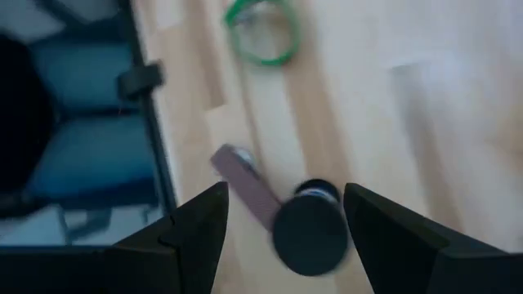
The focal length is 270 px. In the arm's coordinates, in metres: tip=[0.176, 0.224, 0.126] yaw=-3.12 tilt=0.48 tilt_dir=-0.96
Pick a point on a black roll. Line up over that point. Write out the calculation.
Black roll: at (310, 233)
Going straight down, the gripper lands at: (315, 173)
Error right in the picture ≈ 0.005 m
Error up in the picture ≈ -0.027 m
Picture right, in the arm's axes = (cos(yaw), sin(yaw)) = (cos(-3.12), sin(-3.12)) = (-1.000, -0.022)
Picture up, in the arm's axes = (-sin(yaw), cos(yaw)) = (0.022, -1.000)
Move = error right · picture right + error up · picture up = 0.005 · (-1.000, -0.022) + (-0.027) · (0.022, -1.000) = (-0.006, 0.027) m
Goal = tip + move = (0.176, 0.224) + (-0.006, 0.027) = (0.170, 0.251) m
Distance to move = √((-0.006)² + 0.027²) = 0.028 m
Lined up before the move (within 0.02 m)? 0.028 ≥ 0.02, so no
